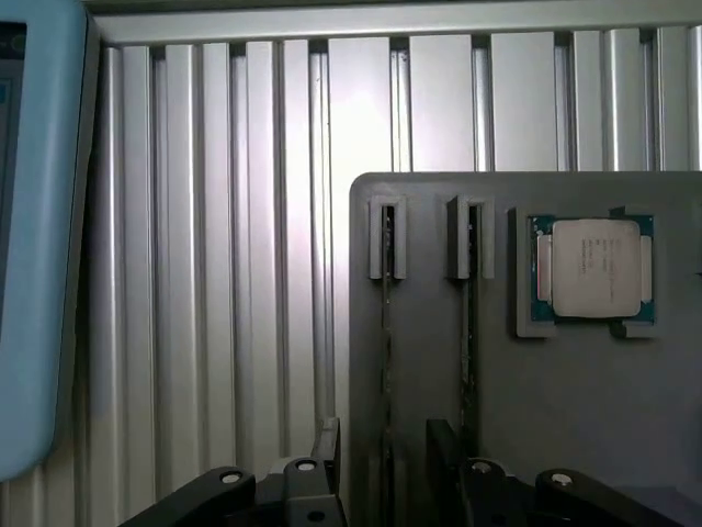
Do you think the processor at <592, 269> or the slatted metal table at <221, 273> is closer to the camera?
The processor.
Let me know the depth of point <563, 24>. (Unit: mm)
208 mm.
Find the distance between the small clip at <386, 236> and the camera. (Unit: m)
0.178 m.
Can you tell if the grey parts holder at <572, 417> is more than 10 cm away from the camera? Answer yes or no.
Yes.
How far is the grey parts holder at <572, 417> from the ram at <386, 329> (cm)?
9.5 cm.
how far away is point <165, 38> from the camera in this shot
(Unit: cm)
21.4 cm.
